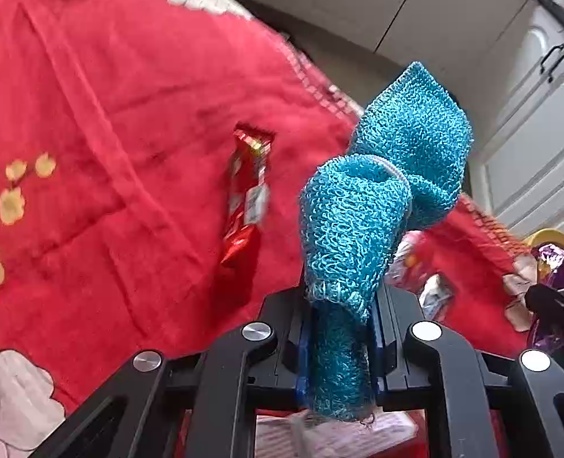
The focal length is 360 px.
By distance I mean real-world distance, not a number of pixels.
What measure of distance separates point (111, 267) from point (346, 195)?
133 mm

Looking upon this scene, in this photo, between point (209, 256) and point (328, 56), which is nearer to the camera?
point (209, 256)

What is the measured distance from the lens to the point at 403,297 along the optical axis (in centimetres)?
9.5

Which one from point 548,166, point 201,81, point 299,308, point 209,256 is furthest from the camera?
point 548,166

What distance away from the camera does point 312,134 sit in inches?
10.39

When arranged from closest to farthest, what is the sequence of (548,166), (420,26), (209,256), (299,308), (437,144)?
(299,308), (437,144), (209,256), (548,166), (420,26)

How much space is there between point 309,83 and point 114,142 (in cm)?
18.0

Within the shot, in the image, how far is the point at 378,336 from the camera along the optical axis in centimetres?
8.1

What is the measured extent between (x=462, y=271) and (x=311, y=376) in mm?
203

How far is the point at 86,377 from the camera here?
142 millimetres

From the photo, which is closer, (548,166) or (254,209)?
(254,209)

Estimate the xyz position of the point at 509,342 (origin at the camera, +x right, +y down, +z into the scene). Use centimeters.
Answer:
(16.8, 9.4, 22.2)

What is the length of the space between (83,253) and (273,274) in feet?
0.349

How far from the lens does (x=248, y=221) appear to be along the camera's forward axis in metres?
0.191

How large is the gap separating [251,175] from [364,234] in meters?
0.128

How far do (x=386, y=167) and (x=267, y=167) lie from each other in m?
0.131

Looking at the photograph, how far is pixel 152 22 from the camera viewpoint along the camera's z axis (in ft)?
0.882

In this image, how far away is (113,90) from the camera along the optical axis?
0.721 feet

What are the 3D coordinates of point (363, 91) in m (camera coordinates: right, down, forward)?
(0.322, -0.555, 1.326)

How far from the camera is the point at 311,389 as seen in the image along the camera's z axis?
90 mm

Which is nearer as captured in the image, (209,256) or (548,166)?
(209,256)

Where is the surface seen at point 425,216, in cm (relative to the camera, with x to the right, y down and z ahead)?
(5.9, -0.5, 13.7)

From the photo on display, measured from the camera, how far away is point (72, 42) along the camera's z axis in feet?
0.756
